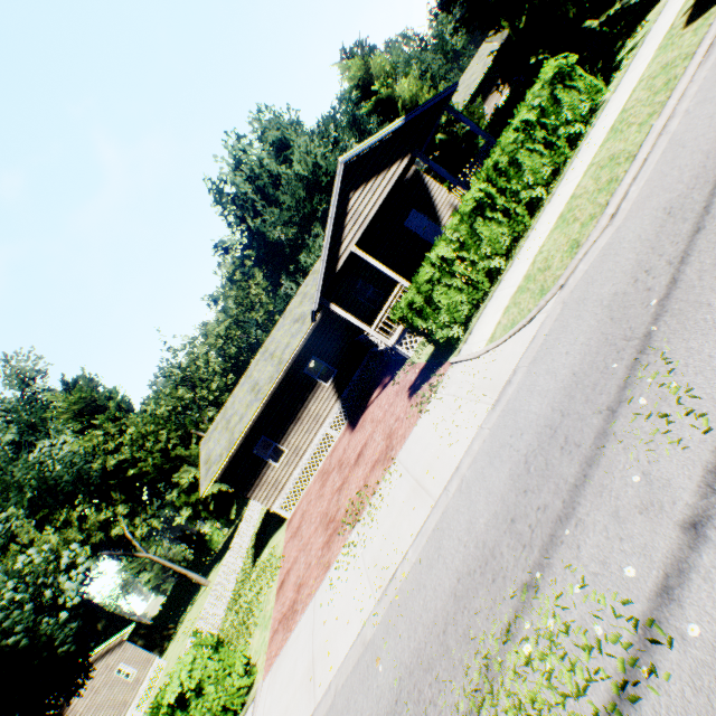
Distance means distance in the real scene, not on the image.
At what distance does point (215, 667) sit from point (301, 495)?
9.78 metres

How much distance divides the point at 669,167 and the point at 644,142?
1511 millimetres

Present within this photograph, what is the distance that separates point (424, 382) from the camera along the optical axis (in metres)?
11.5

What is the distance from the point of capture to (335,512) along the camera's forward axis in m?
12.2

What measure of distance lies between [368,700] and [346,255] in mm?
13221

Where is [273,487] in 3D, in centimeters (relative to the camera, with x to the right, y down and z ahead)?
(-449, 687, 1905)

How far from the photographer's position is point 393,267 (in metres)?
20.1

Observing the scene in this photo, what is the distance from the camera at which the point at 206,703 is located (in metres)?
9.34

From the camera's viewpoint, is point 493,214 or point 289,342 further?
point 289,342

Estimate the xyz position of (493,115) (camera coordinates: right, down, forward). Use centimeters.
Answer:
(799, -1424, 2105)

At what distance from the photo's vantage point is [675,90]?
727 cm

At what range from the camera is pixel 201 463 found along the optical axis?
2041cm

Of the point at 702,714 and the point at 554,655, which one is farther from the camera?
the point at 554,655

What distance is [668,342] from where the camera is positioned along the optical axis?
4.14 meters

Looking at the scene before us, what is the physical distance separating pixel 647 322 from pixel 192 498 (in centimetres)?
4347

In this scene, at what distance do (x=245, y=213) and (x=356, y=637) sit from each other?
6109 centimetres

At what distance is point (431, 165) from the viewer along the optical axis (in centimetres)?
1523

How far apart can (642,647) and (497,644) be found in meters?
1.59

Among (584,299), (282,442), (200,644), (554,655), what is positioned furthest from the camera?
(282,442)

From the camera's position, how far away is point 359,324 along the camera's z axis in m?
14.7

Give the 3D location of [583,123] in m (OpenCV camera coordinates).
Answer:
(7.37, -7.67, 11.71)

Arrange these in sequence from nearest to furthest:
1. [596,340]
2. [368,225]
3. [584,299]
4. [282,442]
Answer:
1. [596,340]
2. [584,299]
3. [368,225]
4. [282,442]
